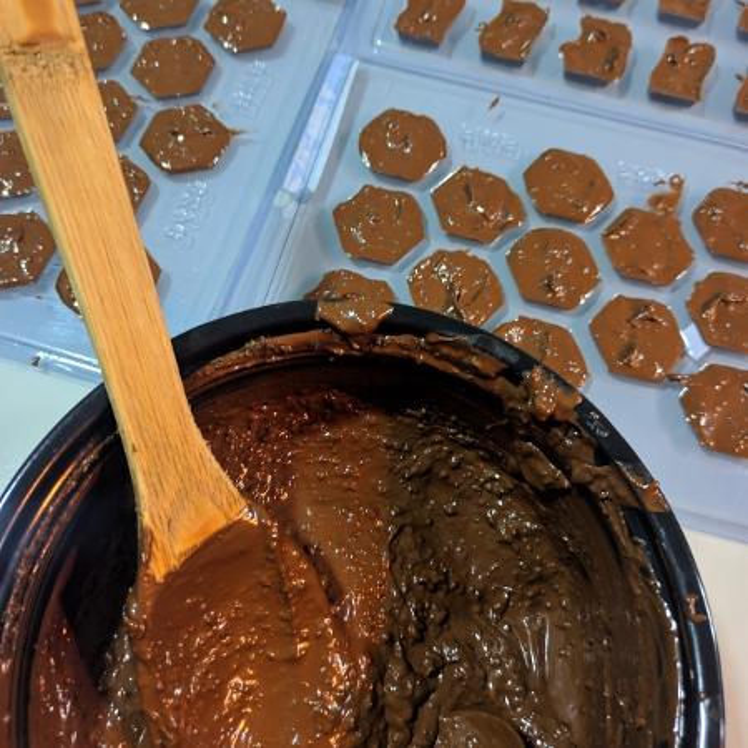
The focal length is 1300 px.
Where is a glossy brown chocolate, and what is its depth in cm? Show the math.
Position in the image: (68, 288)
Endpoints: (57, 295), (160, 268)
Size in pixels = sqrt((160 - 57)**2 + (295 - 268)**2) = 106 px
Real size ~ 3.7 cm
Distance = focal length * real size / size in pixels = 1300 * 3.7 / 106 = 45.4 cm
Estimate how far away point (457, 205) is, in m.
0.476
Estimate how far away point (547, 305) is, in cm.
46.2
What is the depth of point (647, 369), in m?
0.449
